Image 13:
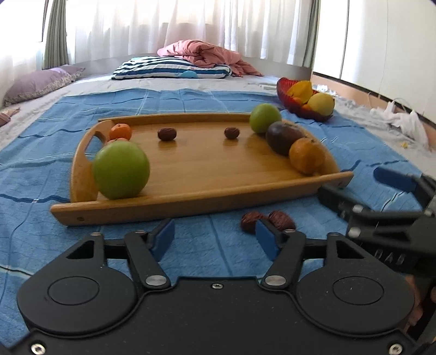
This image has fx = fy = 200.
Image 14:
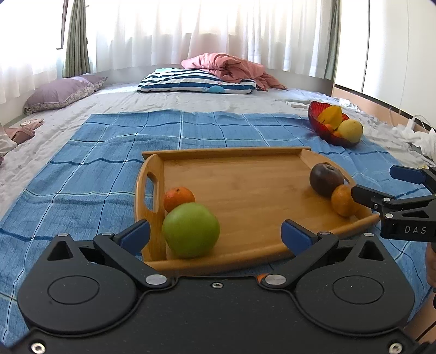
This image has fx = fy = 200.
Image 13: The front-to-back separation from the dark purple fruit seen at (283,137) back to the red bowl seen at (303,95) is 28.8 centimeters.
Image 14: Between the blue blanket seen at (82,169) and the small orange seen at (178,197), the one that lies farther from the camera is the blue blanket.
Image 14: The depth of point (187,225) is 18.6 centimeters.
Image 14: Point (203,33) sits 136.7 centimeters from the camera.
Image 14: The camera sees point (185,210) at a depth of 19.5 centimeters.
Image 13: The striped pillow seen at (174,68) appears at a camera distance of 102.0 centimeters.
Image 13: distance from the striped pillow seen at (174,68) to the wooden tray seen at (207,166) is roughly 97.6 centimeters
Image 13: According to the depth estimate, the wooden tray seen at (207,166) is 26.4 centimeters from the camera.
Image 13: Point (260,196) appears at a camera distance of 20.7 centimeters.
